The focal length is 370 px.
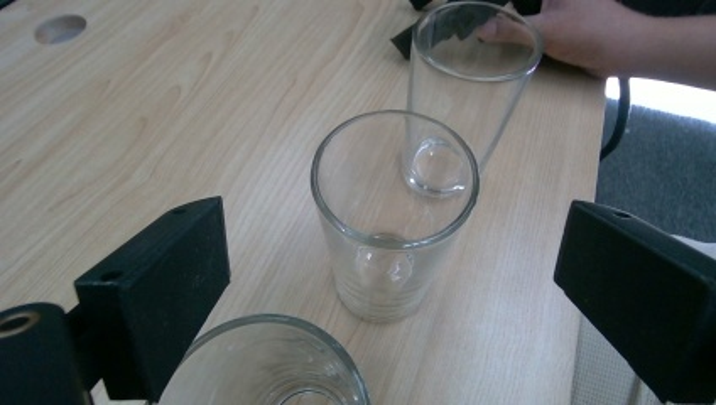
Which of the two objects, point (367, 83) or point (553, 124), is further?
point (367, 83)

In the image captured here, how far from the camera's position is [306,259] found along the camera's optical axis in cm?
23.7

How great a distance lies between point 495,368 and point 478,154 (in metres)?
0.123

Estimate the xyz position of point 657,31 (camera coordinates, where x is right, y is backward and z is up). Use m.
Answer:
(0.231, -0.281, 0.133)

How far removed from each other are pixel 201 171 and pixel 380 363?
0.186m

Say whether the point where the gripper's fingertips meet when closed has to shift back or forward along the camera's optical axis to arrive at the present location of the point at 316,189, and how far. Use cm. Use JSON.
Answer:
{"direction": "forward", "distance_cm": 1.8}

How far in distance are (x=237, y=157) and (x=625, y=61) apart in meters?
0.319

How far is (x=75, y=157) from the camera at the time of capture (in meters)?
0.283

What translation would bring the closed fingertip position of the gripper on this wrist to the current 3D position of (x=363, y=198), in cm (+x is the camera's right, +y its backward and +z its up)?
(-0.6, -8.4, 1.0)

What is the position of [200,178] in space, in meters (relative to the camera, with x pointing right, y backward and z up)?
(-0.117, -0.271, 0.018)

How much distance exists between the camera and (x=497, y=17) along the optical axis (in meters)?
0.192

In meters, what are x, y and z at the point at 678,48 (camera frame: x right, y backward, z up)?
(0.245, -0.279, 0.119)

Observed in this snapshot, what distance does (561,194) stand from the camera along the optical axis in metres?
0.260

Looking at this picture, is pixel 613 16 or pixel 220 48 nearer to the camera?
pixel 613 16

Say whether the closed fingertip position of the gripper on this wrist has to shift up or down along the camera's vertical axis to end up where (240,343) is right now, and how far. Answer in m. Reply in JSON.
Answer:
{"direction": "down", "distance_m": 0.037}

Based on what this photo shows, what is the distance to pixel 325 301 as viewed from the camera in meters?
0.223

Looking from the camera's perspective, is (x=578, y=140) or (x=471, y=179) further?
(x=578, y=140)

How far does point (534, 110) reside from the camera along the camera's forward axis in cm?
30.3

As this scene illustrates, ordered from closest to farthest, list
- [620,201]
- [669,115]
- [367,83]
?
[367,83], [620,201], [669,115]

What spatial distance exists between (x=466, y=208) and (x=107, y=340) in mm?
107

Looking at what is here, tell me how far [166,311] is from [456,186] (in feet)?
0.388

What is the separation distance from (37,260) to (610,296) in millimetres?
309

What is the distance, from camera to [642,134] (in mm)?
1092

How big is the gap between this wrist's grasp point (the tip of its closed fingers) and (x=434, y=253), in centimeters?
2.9

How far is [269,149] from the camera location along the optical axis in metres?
0.285

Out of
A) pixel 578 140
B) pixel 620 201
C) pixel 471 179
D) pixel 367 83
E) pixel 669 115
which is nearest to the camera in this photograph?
pixel 471 179

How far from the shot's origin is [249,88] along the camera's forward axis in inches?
12.66
